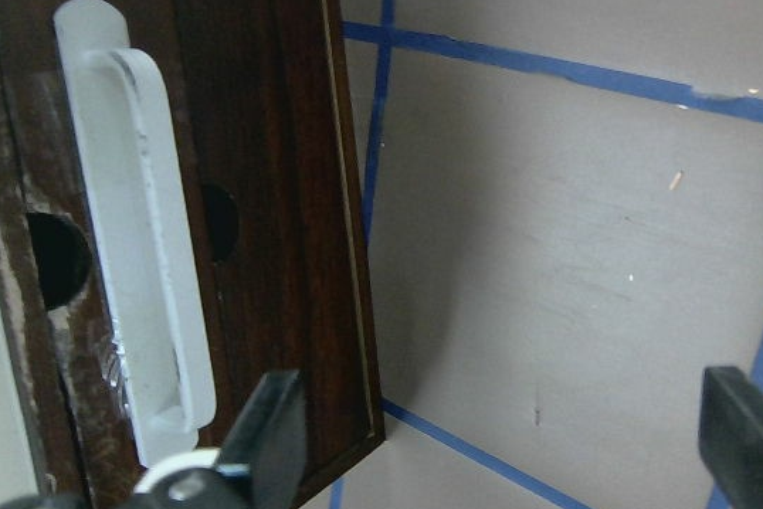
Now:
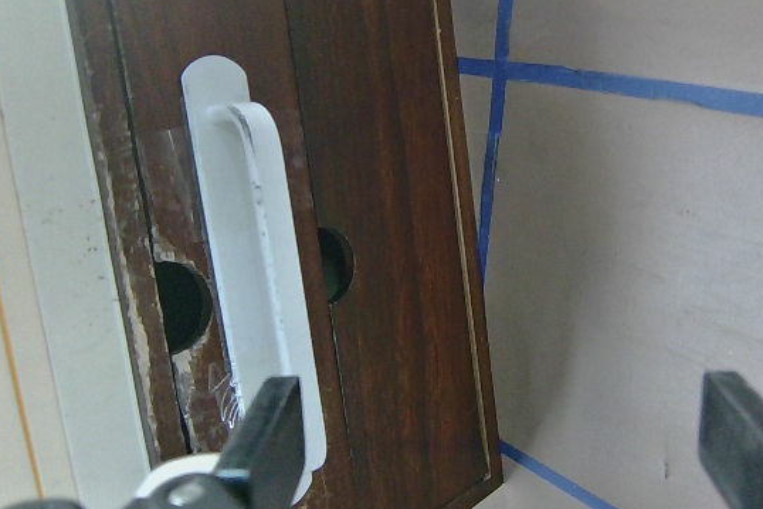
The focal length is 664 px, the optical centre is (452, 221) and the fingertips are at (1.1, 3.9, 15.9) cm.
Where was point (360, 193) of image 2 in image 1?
[246, 151]
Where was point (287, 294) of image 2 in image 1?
[175, 248]
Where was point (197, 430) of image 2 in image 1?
[77, 388]
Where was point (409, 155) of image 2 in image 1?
[295, 115]
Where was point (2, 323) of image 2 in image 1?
out of view
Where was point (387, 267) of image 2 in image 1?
[273, 226]
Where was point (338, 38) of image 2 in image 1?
out of view
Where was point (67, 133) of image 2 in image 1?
out of view
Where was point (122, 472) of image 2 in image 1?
out of view
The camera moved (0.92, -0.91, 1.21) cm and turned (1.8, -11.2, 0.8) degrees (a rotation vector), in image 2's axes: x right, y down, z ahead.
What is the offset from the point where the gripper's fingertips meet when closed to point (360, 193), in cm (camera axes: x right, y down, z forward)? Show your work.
Match in image 1: (246, 151)
Lens distortion: small
With the camera's turn undone = (246, 151) rotated by (-1.8, 11.2, -0.8) degrees = (381, 176)
Shift in x = 381 − 360 = 21 px
Pixels from centre = 381 − 452 = -71 px
Depth = (focal length × move right − pixels from centre × move ahead) / shift = (664 × 0.92 − (-71) × 1.21) / 21 = (610.88 − (-85.91)) / 21 = 696.79 / 21 = 33.2 cm
Right of the camera = (x − centre x) × depth / focal length = (360 − 452) × 33.2 / 664 = -4.6 cm
Down from the camera = (y − centre y) × depth / focal length = (193 − 221) × 33.2 / 664 = -1.4 cm
Offset = (right, down, depth) − fingertips = (-4.6, -1.4, 33.2) − (1.1, 3.9, 15.9) = (-5.7, -5.3, 17.3) cm
Would the fingertips close on that exact spot? no
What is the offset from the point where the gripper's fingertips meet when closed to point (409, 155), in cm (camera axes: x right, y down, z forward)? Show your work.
Match in image 1: (295, 115)
Lens distortion: small
With the camera's turn undone = (295, 115) rotated by (-1.8, 11.2, -0.8) degrees = (427, 140)
Shift in x = 427 − 409 = 18 px
Pixels from centre = 427 − 452 = -25 px
Depth = (focal length × move right − pixels from centre × move ahead) / shift = (664 × 0.92 − (-25) × 1.21) / 18 = (610.88 − (-30.25)) / 18 = 641.13 / 18 = 35.6 cm
Right of the camera = (x − centre x) × depth / focal length = (409 − 452) × 35.6 / 664 = -2.3 cm
Down from the camera = (y − centre y) × depth / focal length = (155 − 221) × 35.6 / 664 = -3.5 cm
Offset = (right, down, depth) − fingertips = (-2.3, -3.5, 35.6) − (1.1, 3.9, 15.9) = (-3.4, -7.4, 19.7) cm
Would the fingertips close on that exact spot? no
